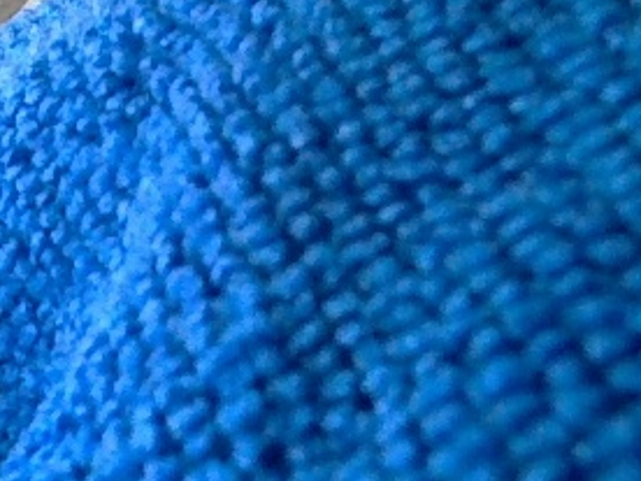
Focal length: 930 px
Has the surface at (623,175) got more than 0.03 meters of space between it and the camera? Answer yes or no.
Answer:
Yes.
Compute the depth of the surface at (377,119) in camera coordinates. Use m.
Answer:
0.072 meters.
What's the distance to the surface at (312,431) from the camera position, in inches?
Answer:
2.4 inches.
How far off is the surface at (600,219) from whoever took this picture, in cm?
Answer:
6.3 centimeters.
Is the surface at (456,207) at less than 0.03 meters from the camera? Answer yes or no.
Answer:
No.
